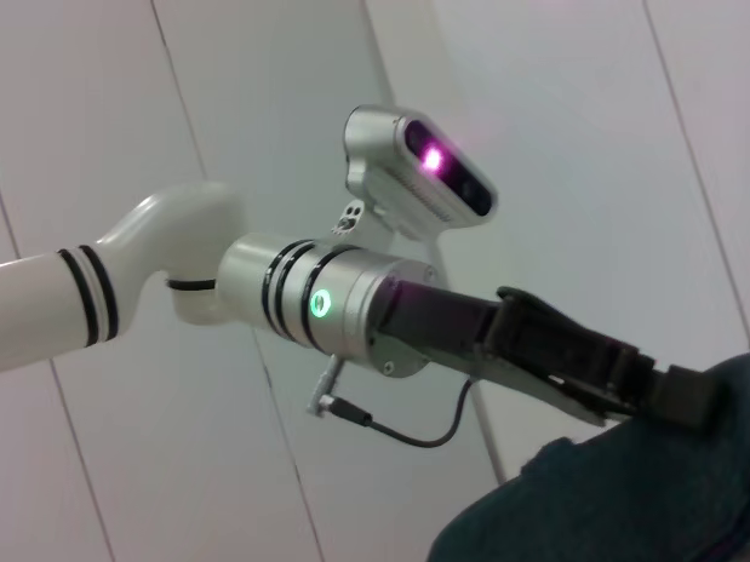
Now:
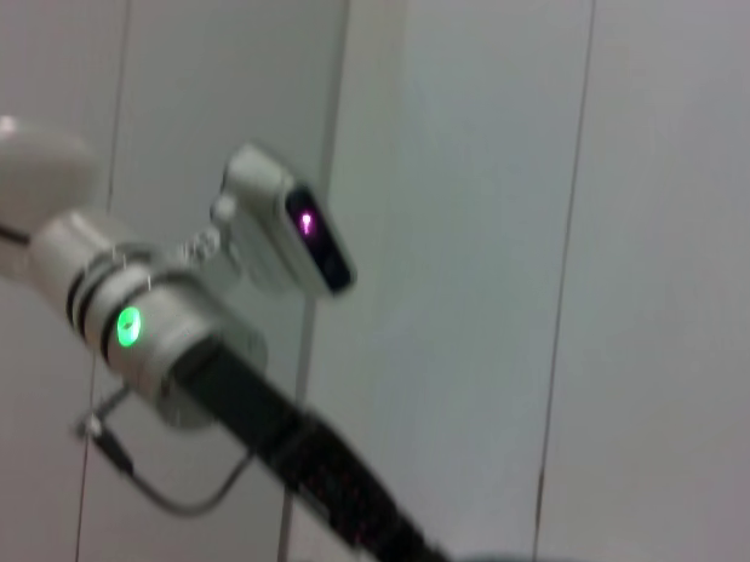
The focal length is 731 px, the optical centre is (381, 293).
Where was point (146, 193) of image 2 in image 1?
hidden
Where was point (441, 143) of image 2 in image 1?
[511, 82]
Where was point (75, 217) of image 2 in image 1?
[240, 245]
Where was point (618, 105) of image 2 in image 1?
out of view
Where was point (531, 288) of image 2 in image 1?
[656, 167]
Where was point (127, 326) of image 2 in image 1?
[319, 303]
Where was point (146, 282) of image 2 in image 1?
[317, 267]
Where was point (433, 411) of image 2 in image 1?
[608, 329]
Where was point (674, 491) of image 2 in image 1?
out of view
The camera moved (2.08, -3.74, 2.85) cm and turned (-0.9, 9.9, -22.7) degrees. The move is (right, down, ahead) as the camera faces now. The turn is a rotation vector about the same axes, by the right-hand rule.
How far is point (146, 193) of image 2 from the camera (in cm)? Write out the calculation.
In image 1: hidden, so can't triangulate
Depth ≈ 137.9 cm
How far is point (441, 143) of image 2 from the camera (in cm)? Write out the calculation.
In image 1: (511, 82)
Lens distortion: small
Without the rotation = (511, 82) rotated by (0.9, -9.9, 22.7) degrees = (459, 116)
Disparity in y = 116 - 143 = -27 px
Pixels from centre = 116 - 293 = -177 px
Depth = (focal length × move down - pixels from centre × move ahead) / disparity = (731 × (-3.74) - (-177) × 2.85) / (-27) = (-2733.94 - (-504.45)) / (-27) = -2229.49 / (-27) = 82.6 cm
